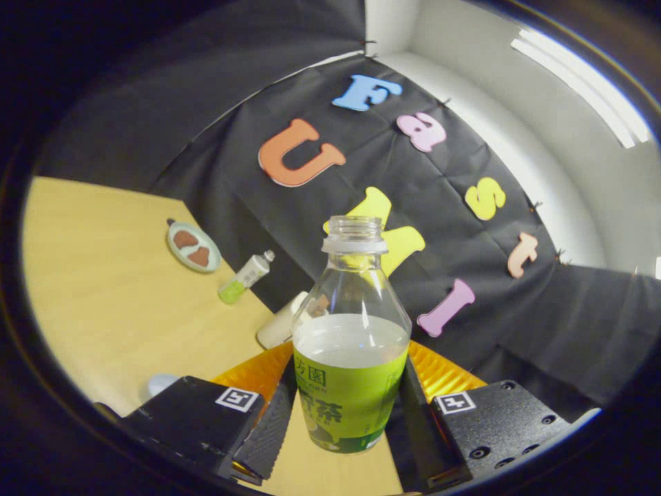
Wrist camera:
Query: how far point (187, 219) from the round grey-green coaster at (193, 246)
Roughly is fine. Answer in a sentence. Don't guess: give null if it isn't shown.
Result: As the crow flies, point (187, 219) to the round grey-green coaster at (193, 246) is 217 mm.
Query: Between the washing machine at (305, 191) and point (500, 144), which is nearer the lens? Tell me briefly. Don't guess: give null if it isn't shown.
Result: null
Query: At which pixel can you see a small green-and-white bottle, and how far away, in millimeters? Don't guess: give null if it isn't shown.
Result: (244, 275), 594 mm
